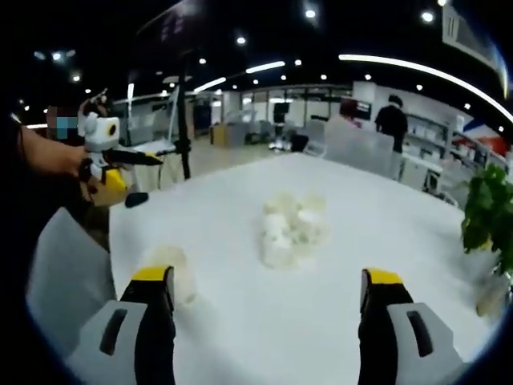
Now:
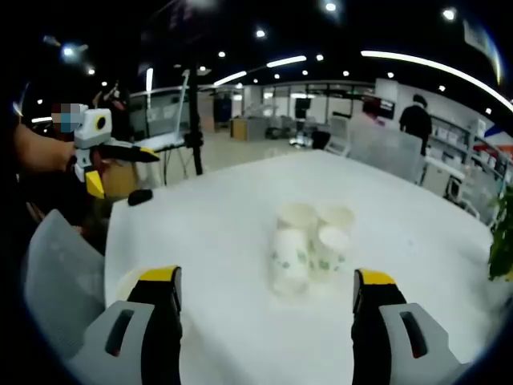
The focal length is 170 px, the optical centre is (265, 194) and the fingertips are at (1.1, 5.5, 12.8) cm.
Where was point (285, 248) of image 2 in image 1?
[273, 238]
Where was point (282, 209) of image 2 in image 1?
[268, 205]
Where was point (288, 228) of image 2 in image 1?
[275, 222]
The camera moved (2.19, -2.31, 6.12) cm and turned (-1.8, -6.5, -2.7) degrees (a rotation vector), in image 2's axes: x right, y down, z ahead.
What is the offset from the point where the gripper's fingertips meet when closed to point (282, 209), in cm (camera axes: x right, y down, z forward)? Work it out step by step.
In image 1: (268, 205)
Lens distortion: small
With the camera's turn undone = (268, 205) rotated by (1.8, 6.5, 2.7) degrees = (287, 200)
Parallax in y = 200 - 209 = -9 px, too small to triangulate
Depth by eye ≈ 29.3 cm
Right of the camera = (x - centre x) × depth / focal length = (282 - 265) × 29.3 / 170 = 2.9 cm
Down from the camera = (y - centre y) × depth / focal length = (209 - 194) × 29.3 / 170 = 2.6 cm
Offset = (right, down, depth) - fingertips = (2.9, 2.6, 29.3) - (1.1, 5.5, 12.8) = (1.8, -2.9, 16.5) cm
Is that point where the fingertips would close? no
